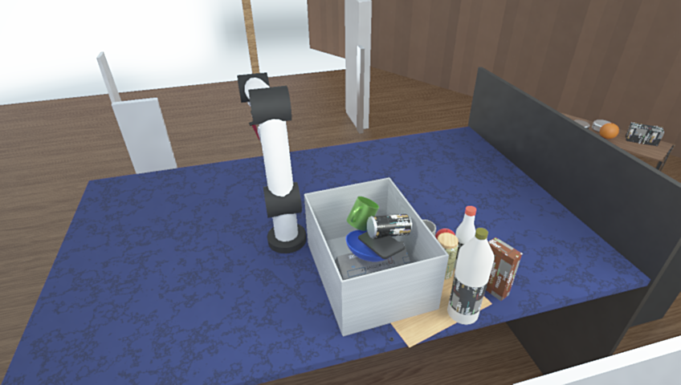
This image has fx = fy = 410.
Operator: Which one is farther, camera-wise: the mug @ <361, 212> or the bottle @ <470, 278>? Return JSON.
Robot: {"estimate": "mug"}
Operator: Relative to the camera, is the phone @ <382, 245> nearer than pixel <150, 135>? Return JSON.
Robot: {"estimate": true}
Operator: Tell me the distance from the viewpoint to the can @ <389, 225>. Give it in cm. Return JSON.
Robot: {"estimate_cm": 120}
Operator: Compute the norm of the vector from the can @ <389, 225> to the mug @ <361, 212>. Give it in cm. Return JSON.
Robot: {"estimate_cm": 11}
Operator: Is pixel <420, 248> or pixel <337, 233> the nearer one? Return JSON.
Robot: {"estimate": "pixel <420, 248>"}
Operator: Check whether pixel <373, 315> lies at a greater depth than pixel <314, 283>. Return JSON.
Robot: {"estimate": false}
